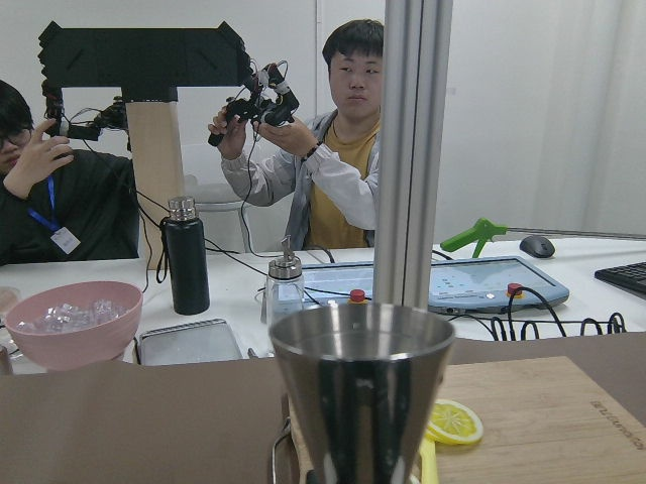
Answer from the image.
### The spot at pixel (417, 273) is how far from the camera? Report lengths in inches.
21.2in

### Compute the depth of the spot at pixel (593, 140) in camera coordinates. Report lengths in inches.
90.7in

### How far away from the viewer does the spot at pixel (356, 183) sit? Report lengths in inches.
45.0in

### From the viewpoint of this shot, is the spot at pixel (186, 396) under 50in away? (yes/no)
yes

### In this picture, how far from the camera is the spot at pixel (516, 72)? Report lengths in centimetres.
246.9cm

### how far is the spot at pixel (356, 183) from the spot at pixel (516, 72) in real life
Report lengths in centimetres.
179.1cm

